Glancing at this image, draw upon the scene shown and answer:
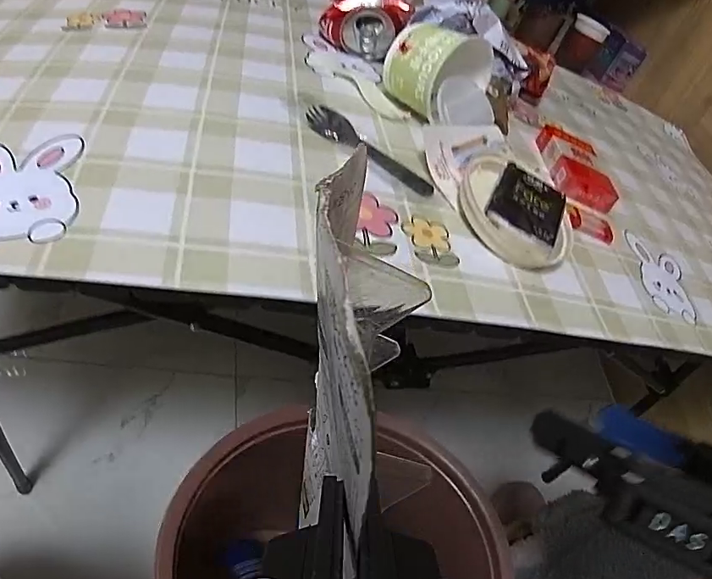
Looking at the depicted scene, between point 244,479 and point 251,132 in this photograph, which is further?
point 244,479

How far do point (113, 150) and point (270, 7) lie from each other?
328 millimetres

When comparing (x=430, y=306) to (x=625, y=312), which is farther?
(x=625, y=312)

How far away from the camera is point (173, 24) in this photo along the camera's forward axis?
41.5cm

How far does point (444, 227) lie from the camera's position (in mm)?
324

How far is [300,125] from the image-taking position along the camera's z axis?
352 millimetres

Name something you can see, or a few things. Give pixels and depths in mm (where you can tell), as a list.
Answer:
- brown bin (215, 472): 336 mm
- flat printed packet (342, 336)

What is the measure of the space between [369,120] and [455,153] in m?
0.072

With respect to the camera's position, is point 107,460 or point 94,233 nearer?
point 94,233

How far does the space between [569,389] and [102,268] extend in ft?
3.209

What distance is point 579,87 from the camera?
714 millimetres

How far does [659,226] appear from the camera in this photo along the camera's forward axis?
18.70 inches

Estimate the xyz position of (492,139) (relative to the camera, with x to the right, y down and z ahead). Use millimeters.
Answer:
(109, -123, 399)

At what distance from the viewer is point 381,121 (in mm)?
393

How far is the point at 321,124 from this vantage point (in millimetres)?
356

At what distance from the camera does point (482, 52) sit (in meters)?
0.388

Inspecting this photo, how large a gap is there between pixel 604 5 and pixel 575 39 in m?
0.319

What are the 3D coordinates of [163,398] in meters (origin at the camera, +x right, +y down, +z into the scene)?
(-0.279, 0.152, 0.708)
